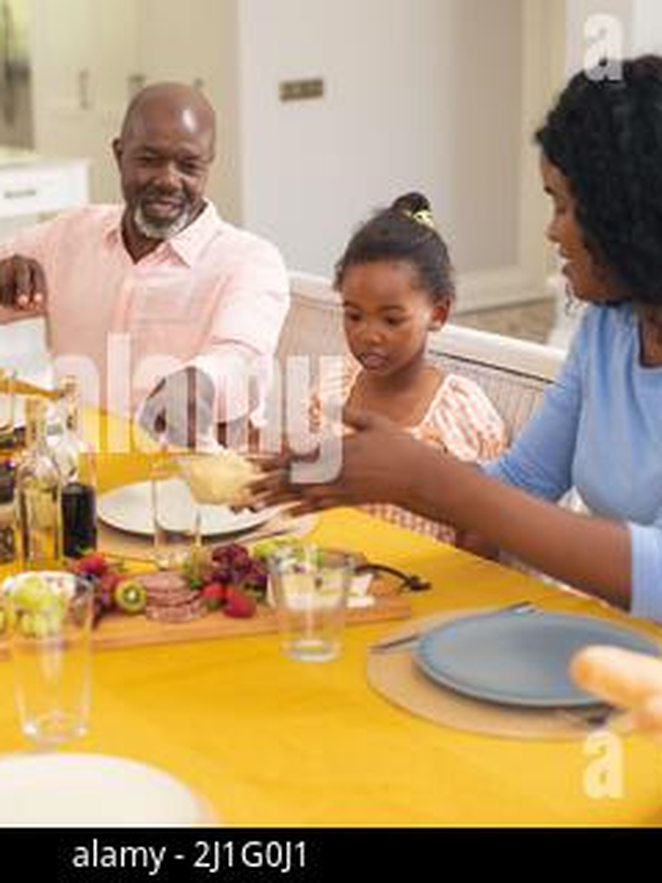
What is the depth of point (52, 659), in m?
1.418
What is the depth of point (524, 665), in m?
1.533
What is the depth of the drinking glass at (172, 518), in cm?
192.0
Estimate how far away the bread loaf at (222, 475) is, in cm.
181.2
